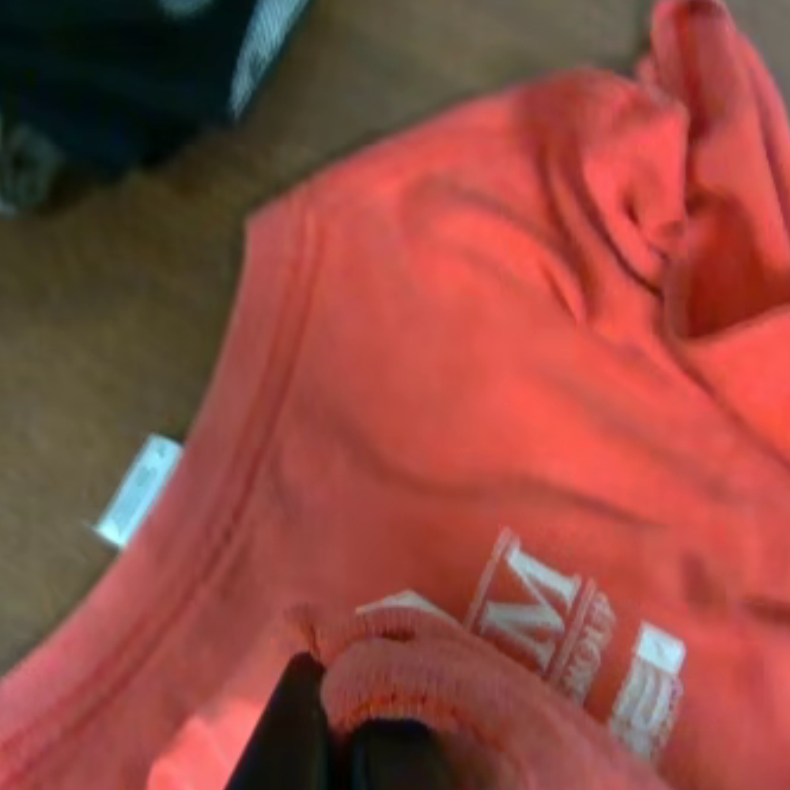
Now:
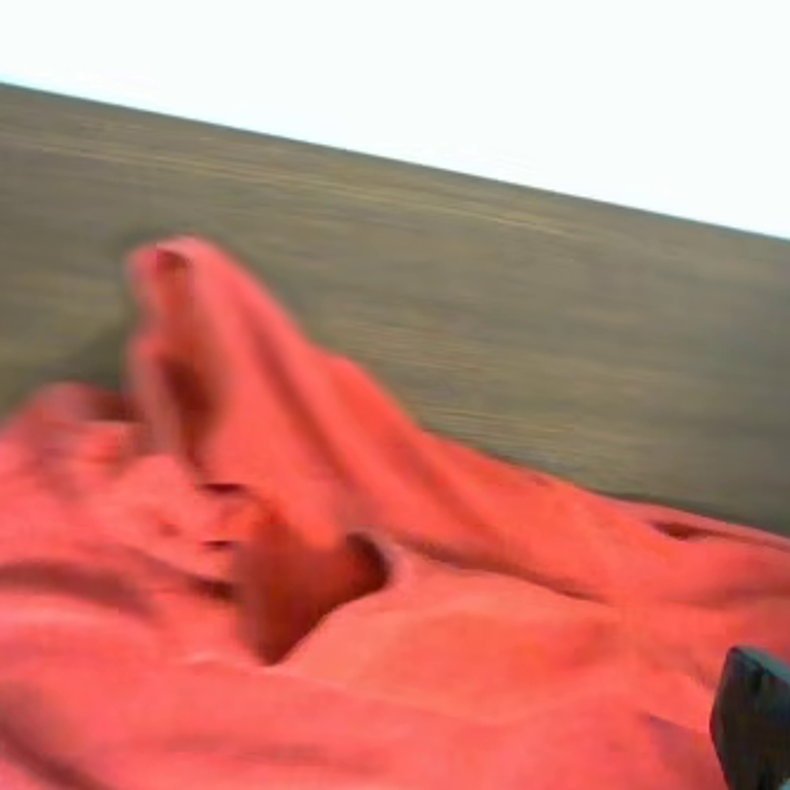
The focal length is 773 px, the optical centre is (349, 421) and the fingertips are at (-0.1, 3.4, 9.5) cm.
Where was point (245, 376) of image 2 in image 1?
[750, 106]
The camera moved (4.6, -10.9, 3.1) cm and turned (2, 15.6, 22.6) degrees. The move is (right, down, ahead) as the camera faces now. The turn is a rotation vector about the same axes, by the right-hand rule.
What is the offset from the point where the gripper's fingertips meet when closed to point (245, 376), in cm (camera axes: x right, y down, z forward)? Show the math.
Match in image 1: (750, 106)
Lens distortion: small
Without the rotation = (750, 106) rotated by (-2, -15.6, -22.6) degrees = (383, 79)
Shift in y = 79 − 376 = -297 px
Pixels from centre = 79 − 421 = -342 px
Depth = (focal length × move down − pixels from centre × move ahead) ÷ shift = (773 × (-10.9) − (-342) × 3.1) ÷ (-297) = (-8425.7 − (-1060.2)) ÷ (-297) = -7365.5 ÷ (-297) = 24.8 cm
Right of the camera = (x − centre x) × depth ÷ focal length = (245 − 349) × 24.8 ÷ 773 = -3.3 cm
Down from the camera = (y − centre y) × depth ÷ focal length = (376 − 421) × 24.8 ÷ 773 = -1.4 cm
Offset = (right, down, depth) − fingertips = (-3.3, -1.4, 24.8) − (-0.1, 3.4, 9.5) = (-3.2, -4.8, 15.3) cm
If I closed now, would that point be between the fingertips? no
